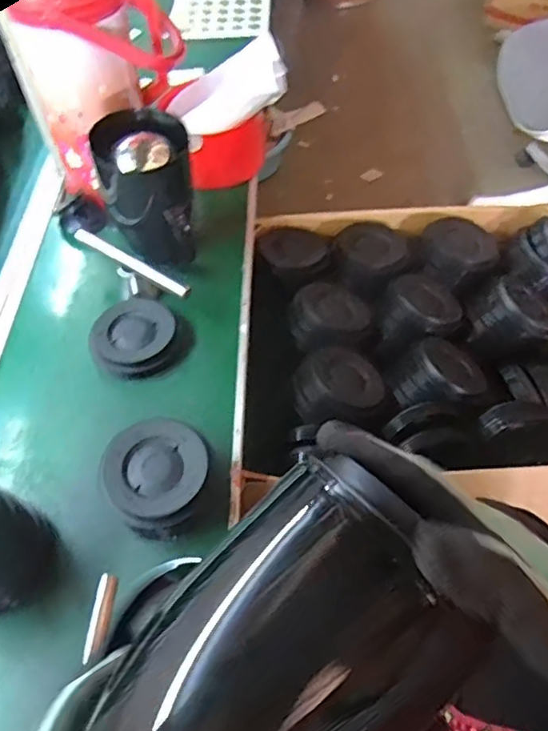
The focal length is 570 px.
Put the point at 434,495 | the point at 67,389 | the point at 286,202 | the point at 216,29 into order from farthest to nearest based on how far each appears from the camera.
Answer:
the point at 286,202 > the point at 216,29 > the point at 67,389 > the point at 434,495

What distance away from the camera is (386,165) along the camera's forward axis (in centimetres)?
231.6

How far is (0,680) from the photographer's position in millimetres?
547

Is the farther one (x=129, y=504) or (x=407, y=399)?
(x=407, y=399)

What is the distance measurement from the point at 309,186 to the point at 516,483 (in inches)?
68.43

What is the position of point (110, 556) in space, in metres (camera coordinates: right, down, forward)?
(-0.176, 0.205, 0.603)

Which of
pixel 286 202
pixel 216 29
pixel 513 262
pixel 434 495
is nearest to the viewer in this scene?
pixel 434 495

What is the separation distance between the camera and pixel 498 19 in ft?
7.051

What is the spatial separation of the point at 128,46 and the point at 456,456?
2.315 ft

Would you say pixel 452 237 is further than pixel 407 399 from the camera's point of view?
Yes

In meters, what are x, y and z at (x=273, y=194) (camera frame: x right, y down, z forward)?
(-0.004, -0.659, 2.235)

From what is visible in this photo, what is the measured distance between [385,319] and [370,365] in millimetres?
101

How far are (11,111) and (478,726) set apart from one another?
1.210 m

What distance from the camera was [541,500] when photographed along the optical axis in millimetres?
673

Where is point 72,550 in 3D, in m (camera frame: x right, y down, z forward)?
(-0.222, 0.203, 0.617)

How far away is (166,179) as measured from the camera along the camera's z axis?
77.3cm

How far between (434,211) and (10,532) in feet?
2.641

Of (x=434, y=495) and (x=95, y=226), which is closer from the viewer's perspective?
(x=434, y=495)

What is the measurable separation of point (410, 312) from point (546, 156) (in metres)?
1.623

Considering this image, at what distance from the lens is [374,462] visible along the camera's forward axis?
0.937 ft

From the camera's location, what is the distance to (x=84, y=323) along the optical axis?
829 millimetres

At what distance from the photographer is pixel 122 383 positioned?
2.419ft

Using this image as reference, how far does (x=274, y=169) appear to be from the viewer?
2303mm
